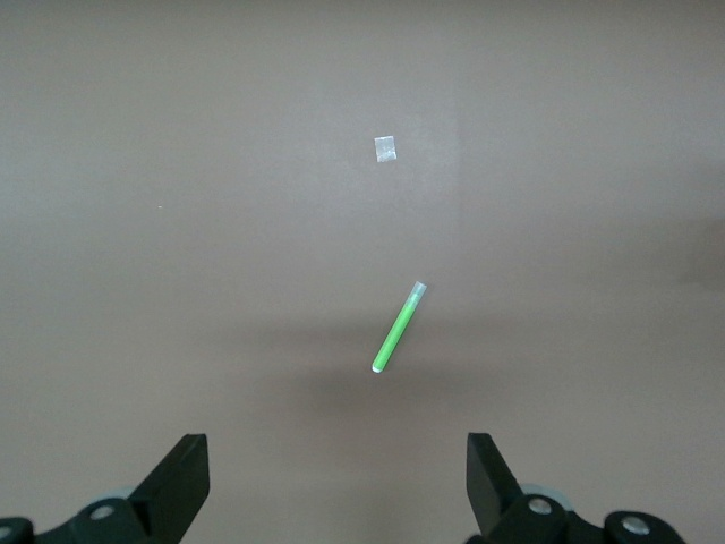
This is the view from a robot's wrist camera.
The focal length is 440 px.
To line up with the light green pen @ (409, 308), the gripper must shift right.
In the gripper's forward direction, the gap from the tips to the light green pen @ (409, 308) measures 0.401 metres.
